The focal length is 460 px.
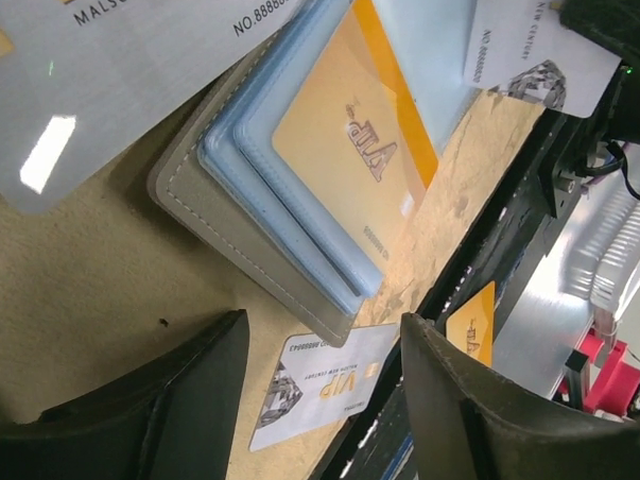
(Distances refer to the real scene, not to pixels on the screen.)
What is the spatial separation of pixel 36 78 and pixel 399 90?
0.105 m

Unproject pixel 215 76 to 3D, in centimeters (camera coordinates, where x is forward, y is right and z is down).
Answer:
(10.8, -2.4, -3.8)

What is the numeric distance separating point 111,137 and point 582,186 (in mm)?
414

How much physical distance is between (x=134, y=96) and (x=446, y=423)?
0.088 meters

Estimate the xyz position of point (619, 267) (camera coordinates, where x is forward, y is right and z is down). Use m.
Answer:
(0.559, 0.385, 0.035)

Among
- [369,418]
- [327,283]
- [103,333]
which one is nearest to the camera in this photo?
[103,333]

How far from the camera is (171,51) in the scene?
0.098 metres

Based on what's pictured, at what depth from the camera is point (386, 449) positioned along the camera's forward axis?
0.946 feet

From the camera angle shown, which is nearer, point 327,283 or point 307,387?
point 327,283

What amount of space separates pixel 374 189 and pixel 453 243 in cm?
12.0

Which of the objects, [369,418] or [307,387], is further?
[369,418]

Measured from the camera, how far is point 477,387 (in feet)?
0.269

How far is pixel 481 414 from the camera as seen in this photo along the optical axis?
66mm

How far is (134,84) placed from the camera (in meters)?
0.095

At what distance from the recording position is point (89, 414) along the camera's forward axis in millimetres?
71

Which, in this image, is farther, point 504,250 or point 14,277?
point 504,250

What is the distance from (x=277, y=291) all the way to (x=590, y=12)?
0.438 feet

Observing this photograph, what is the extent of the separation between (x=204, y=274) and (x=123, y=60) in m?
0.066

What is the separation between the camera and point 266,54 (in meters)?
0.114

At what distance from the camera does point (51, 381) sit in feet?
0.386

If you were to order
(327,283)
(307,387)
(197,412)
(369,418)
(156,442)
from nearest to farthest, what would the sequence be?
(156,442)
(197,412)
(327,283)
(307,387)
(369,418)

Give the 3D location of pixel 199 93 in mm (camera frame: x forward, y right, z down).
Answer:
(115, -30, -36)

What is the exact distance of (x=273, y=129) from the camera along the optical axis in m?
0.117
